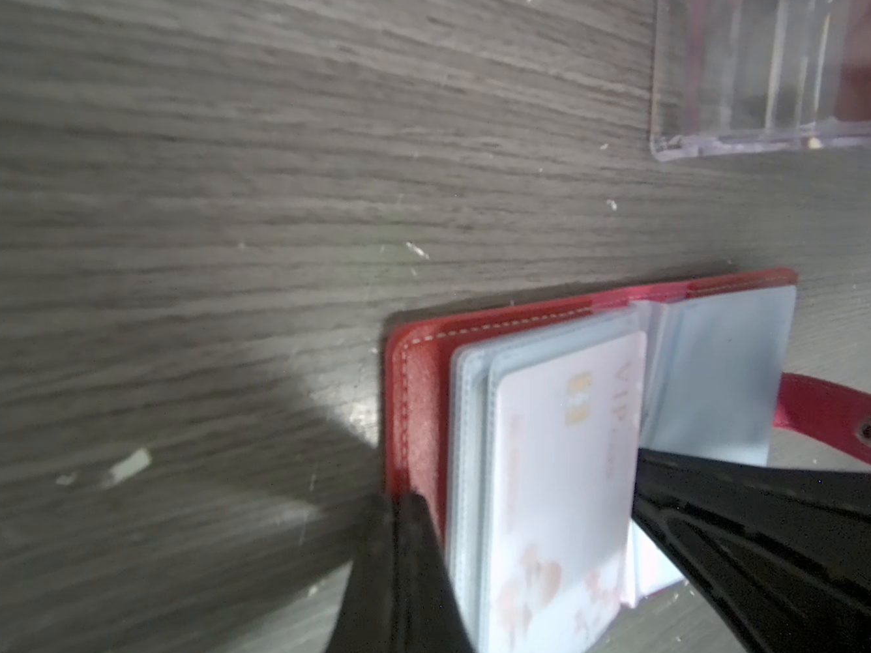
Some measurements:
With depth held fixed, what translation aligns the gripper with the pale pink VIP card seen at <566, 406>? I need it in millimeters.
Adjust 43mm right and 17mm up.
Tell me how far the end effector's fingertips are from the red card holder seen at <849, 419>. I need it in millimeters.
The gap is 144mm.
How far ahead of your fingertips is the pale pink VIP card seen at <566, 406>, counting only the way the gripper faces? I need it in millimeters.
Estimated 17mm.
